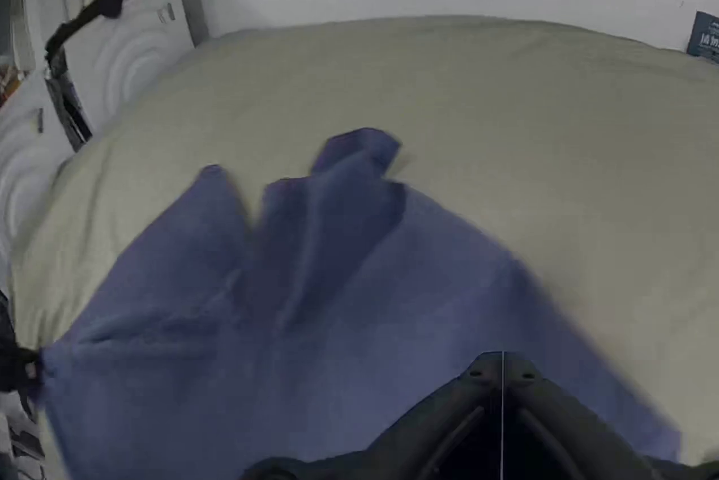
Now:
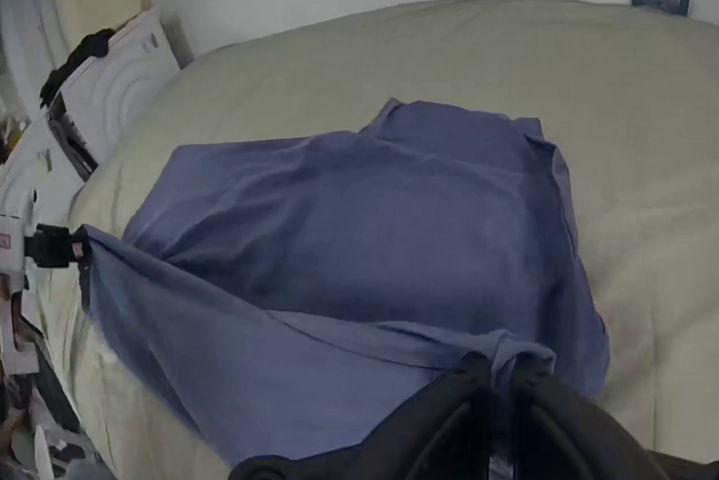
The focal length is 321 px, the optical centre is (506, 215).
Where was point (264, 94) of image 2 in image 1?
[282, 95]
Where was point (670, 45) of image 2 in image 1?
out of view
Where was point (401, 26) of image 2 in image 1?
[451, 39]
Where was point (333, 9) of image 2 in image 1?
[367, 9]
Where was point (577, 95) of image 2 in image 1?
[679, 164]
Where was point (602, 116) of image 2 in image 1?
[709, 196]
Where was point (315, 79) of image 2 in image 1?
[349, 87]
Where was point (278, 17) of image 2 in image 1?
[305, 8]
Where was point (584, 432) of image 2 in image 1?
on the gripper
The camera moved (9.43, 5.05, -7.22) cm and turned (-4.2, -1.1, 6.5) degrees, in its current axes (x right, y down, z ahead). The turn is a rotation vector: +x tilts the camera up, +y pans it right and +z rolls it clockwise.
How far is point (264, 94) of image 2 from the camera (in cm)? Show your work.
Same point in image 1: (282, 95)
Lens distortion: too large to triangulate
Depth: about 44.9 cm
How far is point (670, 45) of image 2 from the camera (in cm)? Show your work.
Same point in image 1: out of view, so can't triangulate
Depth: about 49.5 cm
